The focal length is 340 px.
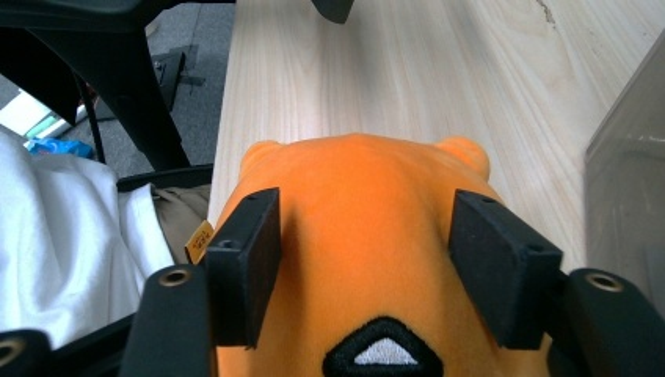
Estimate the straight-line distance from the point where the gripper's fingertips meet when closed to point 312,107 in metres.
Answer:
0.16

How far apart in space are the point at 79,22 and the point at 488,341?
35.1 cm

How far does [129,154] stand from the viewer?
1.17 meters

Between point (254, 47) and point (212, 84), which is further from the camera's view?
point (212, 84)

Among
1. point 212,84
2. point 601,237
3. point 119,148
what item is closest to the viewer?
point 601,237

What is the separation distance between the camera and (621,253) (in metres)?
0.15

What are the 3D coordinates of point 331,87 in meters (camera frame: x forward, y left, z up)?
(0.263, 0.000, 0.078)

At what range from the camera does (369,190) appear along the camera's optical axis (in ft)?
0.28

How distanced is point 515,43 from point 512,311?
10.24 inches

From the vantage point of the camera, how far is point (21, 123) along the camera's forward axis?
1.25 metres

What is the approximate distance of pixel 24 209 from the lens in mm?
247

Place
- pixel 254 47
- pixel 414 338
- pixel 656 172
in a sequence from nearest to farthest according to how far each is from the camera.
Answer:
pixel 414 338 → pixel 656 172 → pixel 254 47

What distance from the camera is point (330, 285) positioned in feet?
0.24

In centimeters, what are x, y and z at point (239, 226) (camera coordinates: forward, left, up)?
(7.2, 2.0, -0.8)

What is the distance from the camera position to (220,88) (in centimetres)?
127.7

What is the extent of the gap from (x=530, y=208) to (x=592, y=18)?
181mm

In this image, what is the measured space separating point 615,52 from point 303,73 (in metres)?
0.23

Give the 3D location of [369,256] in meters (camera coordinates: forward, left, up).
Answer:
(0.075, -0.008, -0.015)

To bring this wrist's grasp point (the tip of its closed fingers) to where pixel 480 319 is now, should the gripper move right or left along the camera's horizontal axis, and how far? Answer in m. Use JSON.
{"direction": "right", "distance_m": 0.024}

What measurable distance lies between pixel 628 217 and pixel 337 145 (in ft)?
0.46

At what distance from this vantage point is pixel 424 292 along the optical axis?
0.237ft

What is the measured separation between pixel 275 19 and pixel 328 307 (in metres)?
0.31

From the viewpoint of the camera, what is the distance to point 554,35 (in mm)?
260

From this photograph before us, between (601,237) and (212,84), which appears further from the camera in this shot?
(212,84)

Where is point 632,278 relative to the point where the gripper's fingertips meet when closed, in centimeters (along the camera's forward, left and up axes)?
(2.7, -11.5, -3.1)

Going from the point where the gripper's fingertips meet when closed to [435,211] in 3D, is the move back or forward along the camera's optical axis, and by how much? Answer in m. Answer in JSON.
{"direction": "back", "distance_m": 0.020}

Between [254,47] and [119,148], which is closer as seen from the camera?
[254,47]
